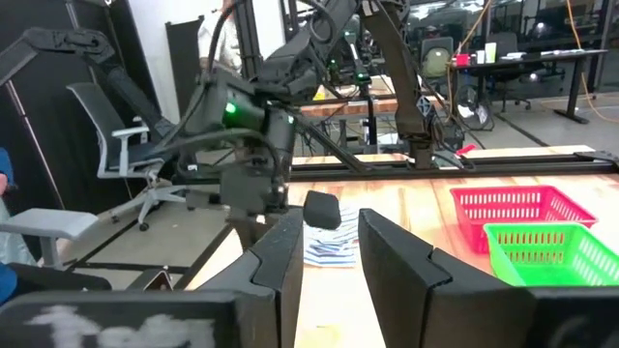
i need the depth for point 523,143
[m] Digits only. 2.92
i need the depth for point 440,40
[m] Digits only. 3.66
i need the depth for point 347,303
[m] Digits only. 0.38
